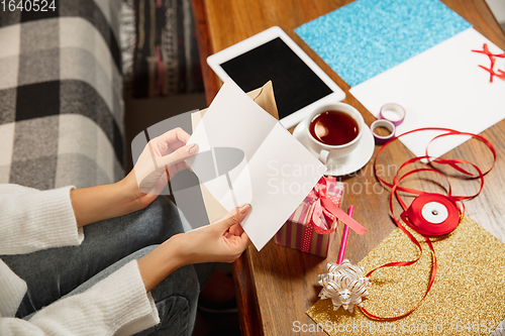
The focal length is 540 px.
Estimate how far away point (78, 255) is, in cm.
99.0
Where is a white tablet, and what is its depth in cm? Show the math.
Position in the image: (281, 71)
Edge pixels: (225, 48), (341, 100)
Apparent span = sqrt((341 - 225)**2 + (100 - 48)**2) = 127 px
Physical span ~ 25.0 cm
Depth = focal length * physical span / apparent span = 540 * 25.0 / 127 = 106.3 cm
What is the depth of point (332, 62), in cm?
105.8
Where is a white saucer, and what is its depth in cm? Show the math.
Position in the image: (346, 160)
Edge pixels: (293, 134), (369, 158)
Apparent span = sqrt((369 - 293)**2 + (158 - 134)**2) = 80 px
Physical span ~ 13.7 cm
Depth = focal length * physical span / apparent span = 540 * 13.7 / 80 = 92.5 cm
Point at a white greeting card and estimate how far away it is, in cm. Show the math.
Position in the image: (253, 161)
Edge pixels: (212, 101), (287, 218)
Apparent span = sqrt((287 - 212)**2 + (218 - 101)**2) = 139 px
Physical span ~ 20.6 cm
Depth = focal length * physical span / apparent span = 540 * 20.6 / 139 = 80.0 cm
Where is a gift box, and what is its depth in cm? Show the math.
Position in the image: (313, 220)
Edge pixels: (297, 248), (335, 179)
Apparent span = sqrt((335 - 297)**2 + (248 - 179)**2) = 79 px
Physical span ~ 12.1 cm
Depth = focal length * physical span / apparent span = 540 * 12.1 / 79 = 82.7 cm
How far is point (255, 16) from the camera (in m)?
1.144
